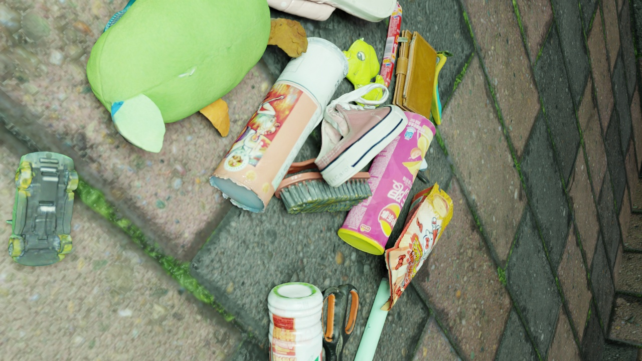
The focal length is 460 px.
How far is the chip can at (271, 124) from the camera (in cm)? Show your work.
Edges: (336, 46), (232, 203)
Physical span parallel to the image plane ≈ 22.0 cm
Apparent span = √((336 - 232)² + (203 - 46)²) = 188 px
Depth = focal length × physical span / apparent span = 460 × 22.0 / 188 = 53.8 cm
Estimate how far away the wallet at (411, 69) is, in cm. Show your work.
Edges: (418, 32), (409, 111)
Physical span parallel to the image plane ≈ 13.4 cm
Apparent span = √((418 - 409)² + (111 - 32)²) = 80 px
Depth = focal length × physical span / apparent span = 460 × 13.4 / 80 = 77.0 cm
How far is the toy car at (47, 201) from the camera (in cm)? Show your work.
Edges: (47, 151), (37, 266)
Physical span parallel to the image plane ≈ 9.2 cm
Apparent span = √((47 - 37)² + (266 - 151)²) = 115 px
Depth = focal length × physical span / apparent span = 460 × 9.2 / 115 = 36.8 cm
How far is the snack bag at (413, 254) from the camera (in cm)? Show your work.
Edges: (449, 195), (381, 309)
Physical span parallel to the image plane ≈ 20.9 cm
Apparent span = √((449 - 381)² + (309 - 195)²) = 133 px
Depth = focal length × physical span / apparent span = 460 × 20.9 / 133 = 72.3 cm
